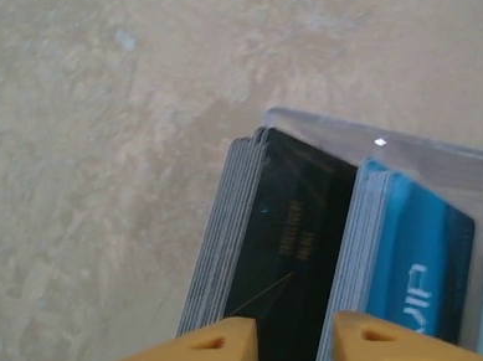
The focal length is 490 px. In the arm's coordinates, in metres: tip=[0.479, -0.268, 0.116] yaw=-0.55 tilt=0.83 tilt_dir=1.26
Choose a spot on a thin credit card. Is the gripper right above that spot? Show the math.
Thin credit card: pixel (281, 287)
Spot straight below the gripper: (325, 332)
Offset right in the image ≈ -0.010 m
Offset up in the image ≈ 0.012 m
Image right, in the arm's axes = (cos(yaw), sin(yaw)) = (cos(-0.55), sin(-0.55)) = (0.853, -0.523)
Image up, in the arm's axes = (-sin(yaw), cos(yaw)) = (0.523, 0.853)
Move = offset right · image right + offset up · image up = -0.010 · (0.853, -0.523) + 0.012 · (0.523, 0.853) = (-0.002, 0.015) m
New position = tip + move = (0.479, -0.268) + (-0.002, 0.015) = (0.477, -0.253) m
Length of the move = √((-0.002)² + 0.015²) = 0.015 m
Lined up (within 0.02 m)? 0.015 < 0.02, so yes
